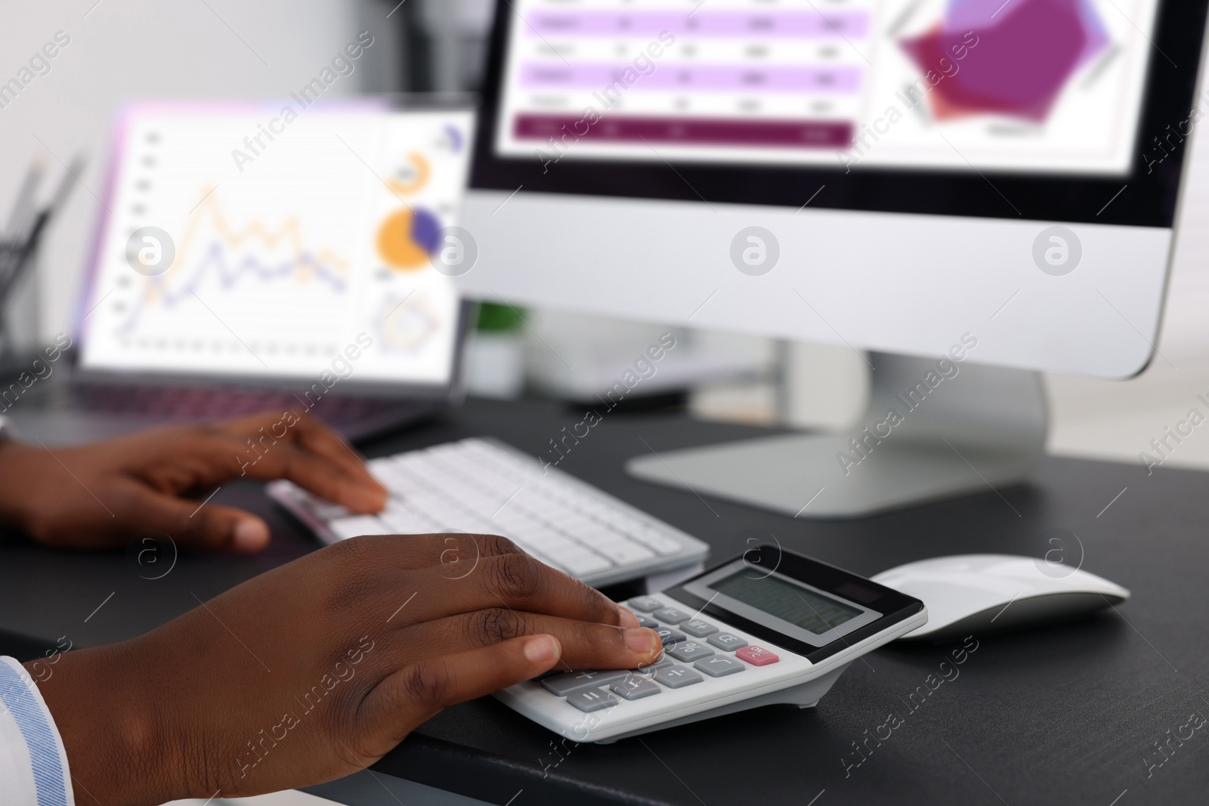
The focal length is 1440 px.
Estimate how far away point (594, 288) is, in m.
0.872
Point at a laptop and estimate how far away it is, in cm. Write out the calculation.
Position in the image: (269, 270)
Endpoints: (11, 407), (465, 183)
Apparent size = √((465 − 11)² + (407 − 183)²) = 506 px
Physical size ≈ 37.1 cm
Depth = focal length × physical size / apparent size = 1440 × 37.1 / 506 = 105.6 cm
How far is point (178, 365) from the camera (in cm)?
105.5
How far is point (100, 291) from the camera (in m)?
1.089
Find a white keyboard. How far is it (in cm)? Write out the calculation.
Position in the image: (505, 511)
Endpoints: (272, 483), (707, 548)
Apparent size = √((707 − 272)² + (548 − 483)²) = 440 px
Physical size ≈ 21.7 cm
Depth = focal length × physical size / apparent size = 1440 × 21.7 / 440 = 71.0 cm
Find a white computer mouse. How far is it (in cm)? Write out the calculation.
Position in the image: (997, 594)
Endpoints: (876, 582), (1127, 594)
Apparent size = √((1127 − 876)² + (594 − 582)²) = 251 px
Physical size ≈ 10.6 cm
Depth = focal length × physical size / apparent size = 1440 × 10.6 / 251 = 60.8 cm
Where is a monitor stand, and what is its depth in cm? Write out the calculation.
Position in the image: (880, 447)
Endpoints: (630, 473), (1043, 411)
Apparent size = √((1043 − 630)² + (473 − 411)²) = 418 px
Physical size ≈ 24.2 cm
Depth = focal length × physical size / apparent size = 1440 × 24.2 / 418 = 83.4 cm
